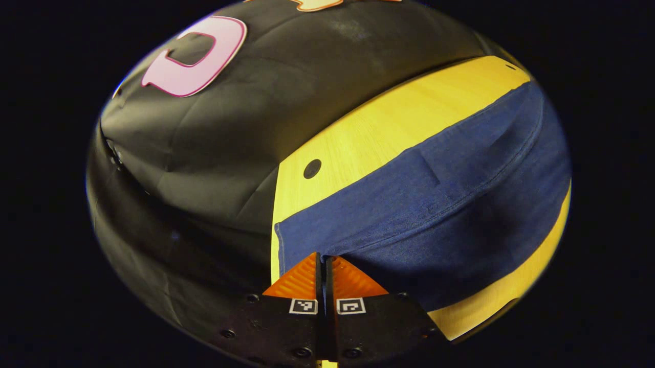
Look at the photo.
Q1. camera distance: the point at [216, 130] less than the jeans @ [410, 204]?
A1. nope

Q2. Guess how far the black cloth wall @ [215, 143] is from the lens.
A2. 34.9 centimetres

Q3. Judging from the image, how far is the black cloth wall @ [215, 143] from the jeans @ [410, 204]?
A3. 46.0 centimetres

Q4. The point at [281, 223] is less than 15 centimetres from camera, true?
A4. nope

